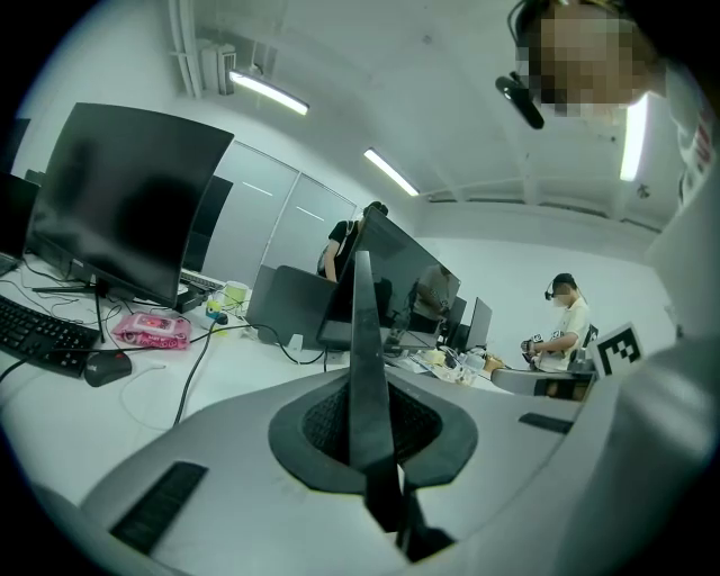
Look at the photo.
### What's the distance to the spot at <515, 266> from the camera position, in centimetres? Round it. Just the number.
221

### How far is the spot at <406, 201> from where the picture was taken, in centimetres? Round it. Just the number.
377

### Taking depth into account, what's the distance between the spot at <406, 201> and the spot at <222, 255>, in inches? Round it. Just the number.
154

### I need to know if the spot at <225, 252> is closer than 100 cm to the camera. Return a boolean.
False

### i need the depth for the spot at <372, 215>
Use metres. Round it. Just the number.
0.39

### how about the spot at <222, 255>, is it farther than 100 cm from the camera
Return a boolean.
True

